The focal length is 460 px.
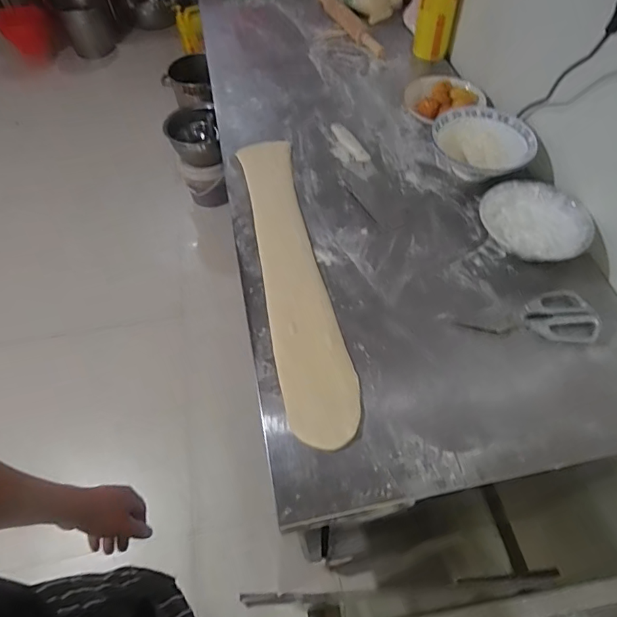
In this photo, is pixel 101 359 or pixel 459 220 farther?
pixel 101 359

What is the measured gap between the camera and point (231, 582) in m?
1.28

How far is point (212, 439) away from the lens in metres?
1.58

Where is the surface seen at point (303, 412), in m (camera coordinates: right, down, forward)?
(-0.007, 0.146, 0.646)

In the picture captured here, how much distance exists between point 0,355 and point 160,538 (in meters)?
0.83

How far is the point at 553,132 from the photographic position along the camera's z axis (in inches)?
33.16

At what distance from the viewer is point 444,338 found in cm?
70.8

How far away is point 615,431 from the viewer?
612 mm

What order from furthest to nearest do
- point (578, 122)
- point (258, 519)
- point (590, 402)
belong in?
1. point (258, 519)
2. point (578, 122)
3. point (590, 402)

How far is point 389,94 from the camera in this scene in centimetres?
105.5

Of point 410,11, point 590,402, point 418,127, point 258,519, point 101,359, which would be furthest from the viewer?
point 101,359

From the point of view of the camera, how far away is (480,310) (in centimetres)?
73.2

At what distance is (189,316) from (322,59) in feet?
3.24

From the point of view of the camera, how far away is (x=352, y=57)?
1.17 m

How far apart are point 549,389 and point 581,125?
0.47 m

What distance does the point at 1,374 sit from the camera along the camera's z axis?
1.56 m

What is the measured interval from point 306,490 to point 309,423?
89mm

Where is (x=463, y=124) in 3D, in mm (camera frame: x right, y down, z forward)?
(306, -363, 907)

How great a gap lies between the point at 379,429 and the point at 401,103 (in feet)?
2.45

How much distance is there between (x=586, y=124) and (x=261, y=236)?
588 mm

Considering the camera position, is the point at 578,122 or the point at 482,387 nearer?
the point at 482,387

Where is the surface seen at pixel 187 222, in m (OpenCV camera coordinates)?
(-0.510, -0.360, 1.927)

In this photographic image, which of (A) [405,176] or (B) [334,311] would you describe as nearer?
(B) [334,311]
